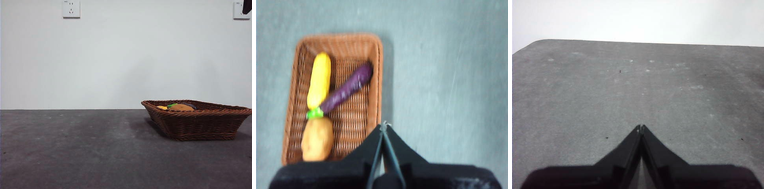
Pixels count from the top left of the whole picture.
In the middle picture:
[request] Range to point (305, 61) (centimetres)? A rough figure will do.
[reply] 40 centimetres
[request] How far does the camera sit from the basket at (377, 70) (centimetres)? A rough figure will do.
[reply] 37 centimetres
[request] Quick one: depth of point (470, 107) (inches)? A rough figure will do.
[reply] 16 inches
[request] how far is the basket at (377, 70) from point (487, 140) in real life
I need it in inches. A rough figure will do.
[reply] 11 inches
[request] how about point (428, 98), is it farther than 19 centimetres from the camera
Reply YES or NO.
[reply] YES
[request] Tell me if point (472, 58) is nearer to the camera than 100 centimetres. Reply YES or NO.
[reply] YES
